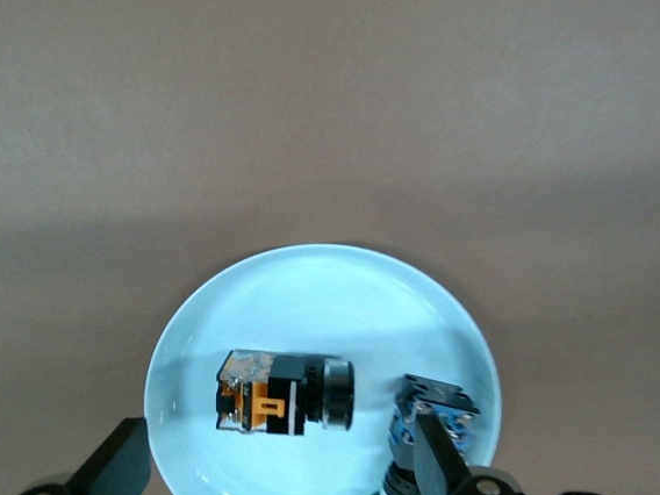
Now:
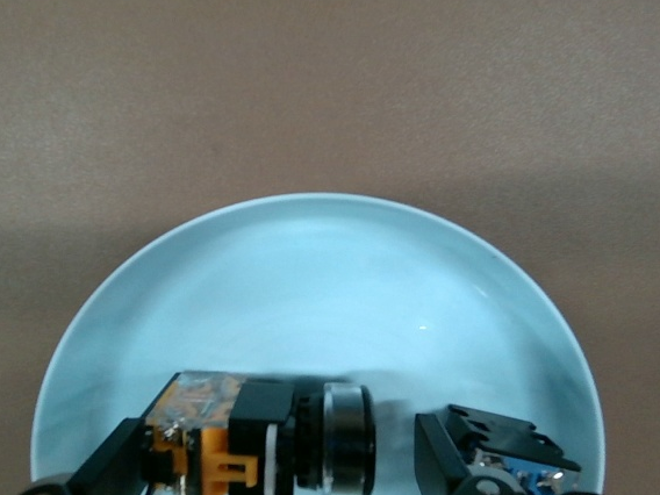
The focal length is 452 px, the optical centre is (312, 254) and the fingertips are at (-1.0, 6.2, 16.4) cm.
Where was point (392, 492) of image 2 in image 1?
[363, 423]
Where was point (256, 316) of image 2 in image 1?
[282, 315]
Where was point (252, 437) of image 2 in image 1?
[282, 388]
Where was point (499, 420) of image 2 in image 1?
[436, 383]
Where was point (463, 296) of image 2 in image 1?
[413, 305]
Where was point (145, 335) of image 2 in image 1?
[212, 327]
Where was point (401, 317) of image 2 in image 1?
[374, 317]
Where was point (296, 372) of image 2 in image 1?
[307, 352]
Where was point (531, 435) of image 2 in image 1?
[456, 393]
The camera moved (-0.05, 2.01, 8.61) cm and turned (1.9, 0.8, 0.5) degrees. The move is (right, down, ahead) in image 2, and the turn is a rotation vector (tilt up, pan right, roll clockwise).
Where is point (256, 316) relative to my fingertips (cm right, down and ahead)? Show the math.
Same point in image 1: (282, 315)
Lens distortion: small
Without the rotation = (282, 315) rotated by (-1.9, -0.8, -0.5) degrees = (276, 331)
Disparity in x = 276 - 256 = 20 px
Pixels from centre = 276 - 312 = -36 px
Depth = (focal length × move right - pixels from centre × move ahead) / disparity = (452 × (-0.05) - (-36) × 8.61) / 20 = (-22.6 - (-309.96)) / 20 = 287.36 / 20 = 14.4 cm
Right of the camera = (x - centre x) × depth / focal length = (256 - 312) × 14.4 / 452 = -1.8 cm
Down from the camera = (y - centre y) × depth / focal length = (316 - 254) × 14.4 / 452 = 2.0 cm
Offset = (right, down, depth) - fingertips = (-1.8, 2.0, 14.4) - (-1.0, 6.2, 16.4) = (-0.8, -4.2, -2.0) cm
Would closing now pinch that exact spot? no
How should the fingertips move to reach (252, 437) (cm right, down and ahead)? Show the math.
Same point in image 1: (282, 388)
Lens distortion: small
Without the rotation = (282, 388) rotated by (-1.9, -0.8, -0.5) degrees = (277, 405)
Disparity in y = 405 - 437 = -32 px
Pixels from centre = 405 - 254 = 151 px
Depth = (focal length × move down - pixels from centre × move ahead) / disparity = (452 × 2.01 - 151 × 8.61) / (-32) = (908.52 - 1300.11) / (-32) = -391.59 / (-32) = 12.2 cm
Right of the camera = (x - centre x) × depth / focal length = (252 - 312) × 12.2 / 452 = -1.6 cm
Down from the camera = (y - centre y) × depth / focal length = (437 - 254) × 12.2 / 452 = 4.9 cm
Offset = (right, down, depth) - fingertips = (-1.6, 4.9, 12.2) - (-1.0, 6.2, 16.4) = (-0.6, -1.3, -4.2) cm
Would closing now pinch that exact spot? maybe
